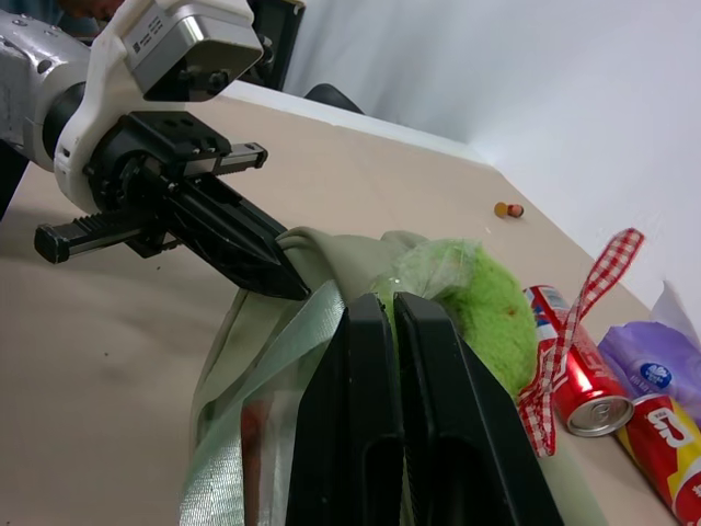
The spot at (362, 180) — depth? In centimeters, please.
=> Roughly 61.4 cm.
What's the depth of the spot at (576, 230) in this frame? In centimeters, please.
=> I'd estimate 74.9 cm.
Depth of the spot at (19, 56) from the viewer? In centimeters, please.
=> 19.2 cm from the camera.
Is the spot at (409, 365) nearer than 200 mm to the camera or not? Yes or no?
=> yes
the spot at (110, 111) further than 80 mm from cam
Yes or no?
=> yes
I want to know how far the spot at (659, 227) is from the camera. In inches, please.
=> It's about 25.0 in away.
